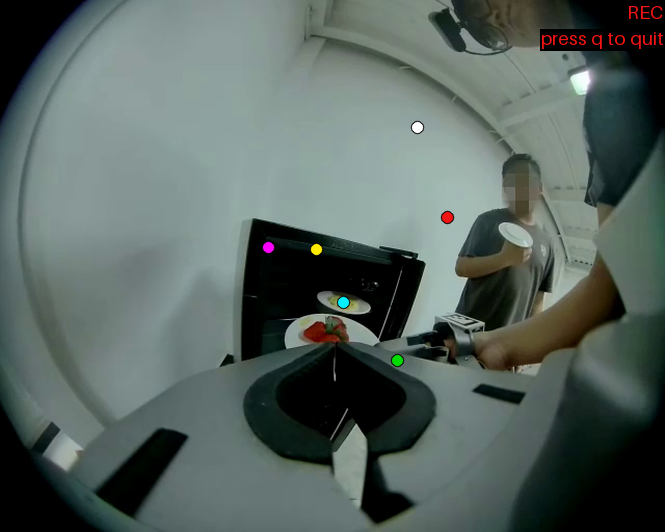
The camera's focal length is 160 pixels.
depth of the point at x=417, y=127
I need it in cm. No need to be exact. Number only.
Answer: 90
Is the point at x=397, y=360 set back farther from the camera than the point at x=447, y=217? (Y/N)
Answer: N.
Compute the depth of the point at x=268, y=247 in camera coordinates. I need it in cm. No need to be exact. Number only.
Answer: 21
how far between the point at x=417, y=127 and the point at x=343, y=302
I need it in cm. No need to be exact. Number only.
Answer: 142
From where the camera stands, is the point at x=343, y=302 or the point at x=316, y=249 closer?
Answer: point at x=316, y=249
